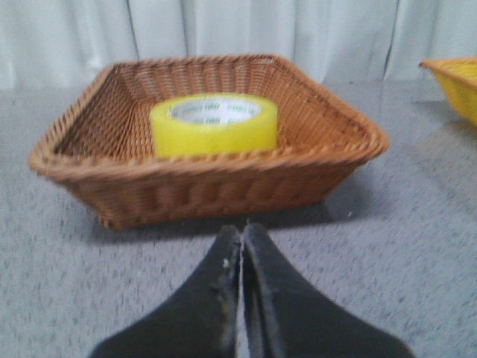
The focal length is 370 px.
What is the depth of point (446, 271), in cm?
23.3
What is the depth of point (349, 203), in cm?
30.2
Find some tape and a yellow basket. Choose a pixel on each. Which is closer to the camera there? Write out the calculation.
Tape: at (234, 115), depth: about 35.8 cm
Yellow basket: at (456, 74), depth: about 41.7 cm
Comparison: 35.8 < 41.7
Closer: tape
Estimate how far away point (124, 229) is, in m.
0.27
